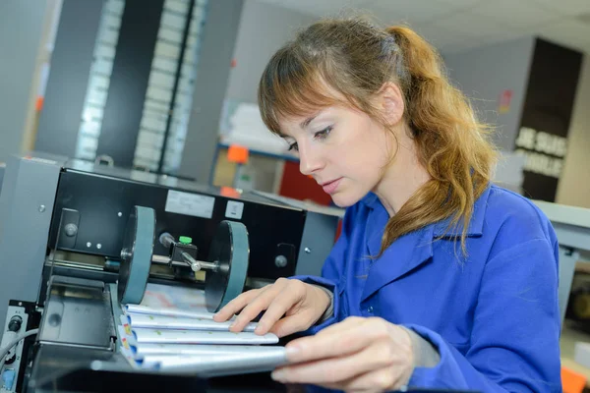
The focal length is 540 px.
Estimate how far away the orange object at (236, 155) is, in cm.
420.3
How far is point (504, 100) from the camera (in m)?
5.562
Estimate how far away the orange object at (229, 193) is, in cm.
119.4
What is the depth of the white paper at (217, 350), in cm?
50.4
